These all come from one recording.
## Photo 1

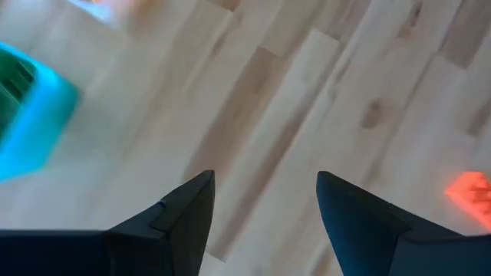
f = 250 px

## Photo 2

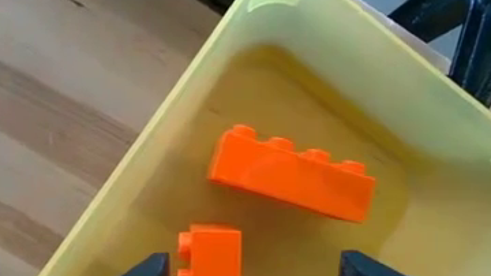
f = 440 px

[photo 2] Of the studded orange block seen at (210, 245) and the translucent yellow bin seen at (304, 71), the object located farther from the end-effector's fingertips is the translucent yellow bin.
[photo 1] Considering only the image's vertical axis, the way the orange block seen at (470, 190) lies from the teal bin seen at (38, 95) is down.
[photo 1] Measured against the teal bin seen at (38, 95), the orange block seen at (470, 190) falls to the right in the image.
